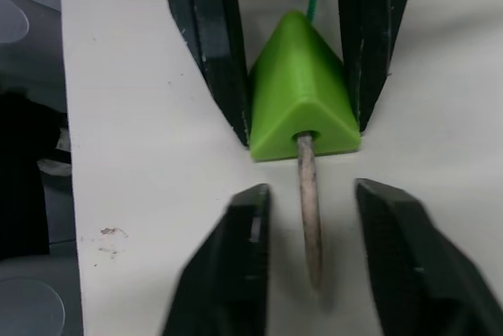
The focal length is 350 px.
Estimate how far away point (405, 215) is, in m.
0.070
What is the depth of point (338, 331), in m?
0.085
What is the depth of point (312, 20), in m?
0.119
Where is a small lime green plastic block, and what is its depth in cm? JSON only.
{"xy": [296, 76], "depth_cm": 8.7}
